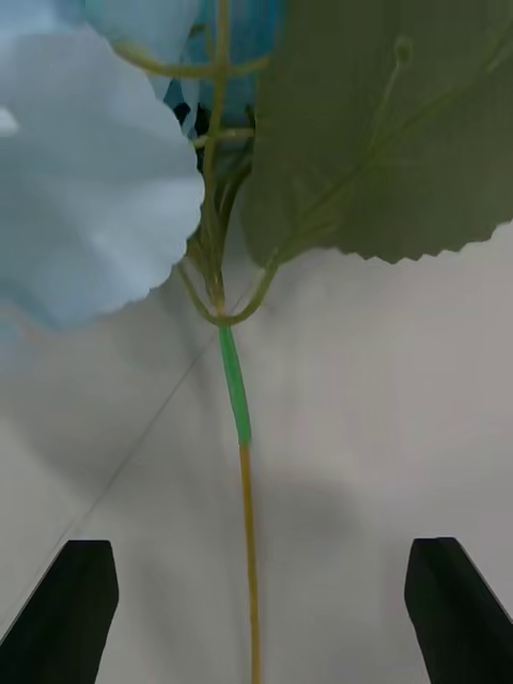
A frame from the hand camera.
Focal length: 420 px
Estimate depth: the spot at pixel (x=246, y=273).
129 millimetres
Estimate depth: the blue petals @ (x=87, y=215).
63 millimetres
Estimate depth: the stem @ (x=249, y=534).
129 millimetres
